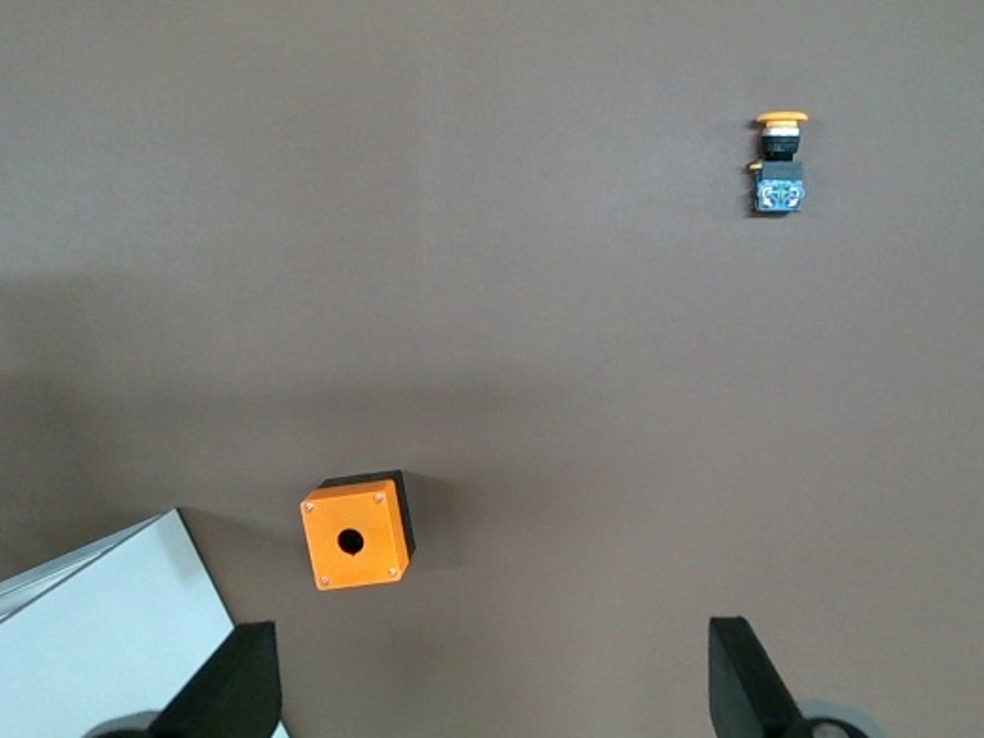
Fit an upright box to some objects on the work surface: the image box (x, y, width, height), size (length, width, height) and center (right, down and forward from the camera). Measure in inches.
- small blue toy figure: [749, 110, 59, 106]; [3.1, 1.6, 1.1]; [8.9, -6.4, 22.4] in
- orange and black box: [299, 471, 115, 119]; [3.4, 3.2, 2.5]; [-4.2, 5.2, 25.0] in

